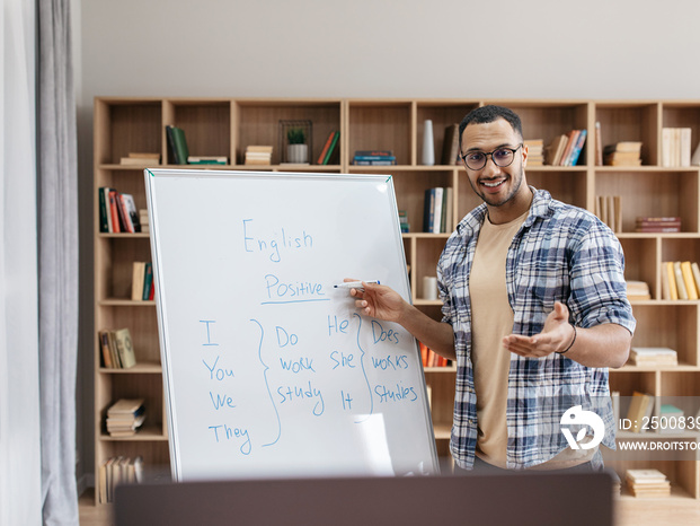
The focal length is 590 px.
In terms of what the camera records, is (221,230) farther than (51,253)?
No

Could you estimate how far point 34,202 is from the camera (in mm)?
2599

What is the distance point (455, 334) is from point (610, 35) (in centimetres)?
279

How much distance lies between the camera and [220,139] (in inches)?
142

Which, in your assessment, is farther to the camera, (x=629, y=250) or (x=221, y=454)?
(x=629, y=250)

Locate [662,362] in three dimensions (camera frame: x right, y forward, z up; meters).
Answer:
(1.79, 3.37, -0.57)

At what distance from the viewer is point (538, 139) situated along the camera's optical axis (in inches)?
142

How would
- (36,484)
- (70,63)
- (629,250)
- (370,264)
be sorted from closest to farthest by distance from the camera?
(370,264), (36,484), (70,63), (629,250)

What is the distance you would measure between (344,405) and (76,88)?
289 centimetres

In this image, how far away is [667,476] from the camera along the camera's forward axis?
11.7 feet

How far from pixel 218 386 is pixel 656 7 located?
3541 mm

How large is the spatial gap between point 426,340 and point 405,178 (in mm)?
2067

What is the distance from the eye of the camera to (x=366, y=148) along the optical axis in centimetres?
360

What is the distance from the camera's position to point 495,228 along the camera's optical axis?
1.63m

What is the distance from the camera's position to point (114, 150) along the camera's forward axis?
3608mm

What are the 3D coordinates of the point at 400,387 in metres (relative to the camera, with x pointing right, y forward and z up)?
(0.14, 1.61, -0.34)

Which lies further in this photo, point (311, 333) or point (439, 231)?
point (439, 231)

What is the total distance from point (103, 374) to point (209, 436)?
2.30 metres

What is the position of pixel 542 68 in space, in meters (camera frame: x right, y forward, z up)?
(1.17, 3.56, 1.17)

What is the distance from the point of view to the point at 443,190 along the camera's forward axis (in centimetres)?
340

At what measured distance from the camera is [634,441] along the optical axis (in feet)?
11.7

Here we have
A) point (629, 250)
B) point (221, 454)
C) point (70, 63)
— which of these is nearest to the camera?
point (221, 454)

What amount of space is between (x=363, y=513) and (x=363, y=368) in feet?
3.81
